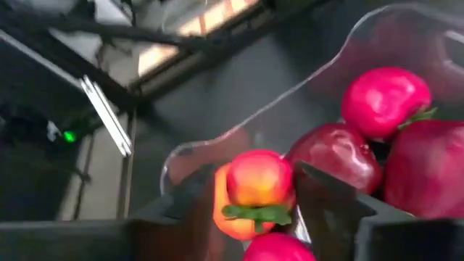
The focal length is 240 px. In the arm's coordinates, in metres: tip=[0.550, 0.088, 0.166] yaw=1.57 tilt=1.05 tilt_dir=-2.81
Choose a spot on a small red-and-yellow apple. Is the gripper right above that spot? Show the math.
Small red-and-yellow apple: at (257, 182)
Where the gripper would land: (260, 171)
Gap right in the picture ≈ 0.003 m
Gap up in the picture ≈ -0.009 m
Picture right, in the arm's axes = (cos(yaw), sin(yaw)) = (cos(1.57), sin(1.57)) = (0.001, 1.000)
Picture up, in the arm's axes = (-sin(yaw), cos(yaw)) = (-1.000, 0.001)
Move = gap right · picture right + gap up · picture up = 0.003 · (0.001, 1.000) + (-0.009) · (-1.000, 0.001) = (0.009, 0.003) m
Goal = tip + move = (0.550, 0.088) + (0.009, 0.003) = (0.559, 0.091) m
Distance to move = √(0.009² + 0.003²) = 0.009 m
Lined up (within 0.02 m)? 0.009 < 0.02, so yes
